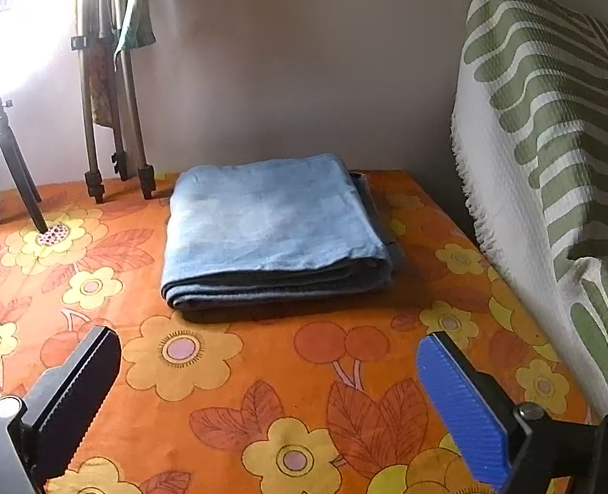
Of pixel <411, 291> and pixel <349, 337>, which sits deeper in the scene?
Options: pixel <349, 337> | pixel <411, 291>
pixel <411, 291>
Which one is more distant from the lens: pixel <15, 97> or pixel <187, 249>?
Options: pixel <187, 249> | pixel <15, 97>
pixel <15, 97>
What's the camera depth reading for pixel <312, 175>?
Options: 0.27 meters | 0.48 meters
0.48 meters
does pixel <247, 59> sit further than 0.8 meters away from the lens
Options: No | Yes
No
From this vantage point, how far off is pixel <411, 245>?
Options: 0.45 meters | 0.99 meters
0.45 meters
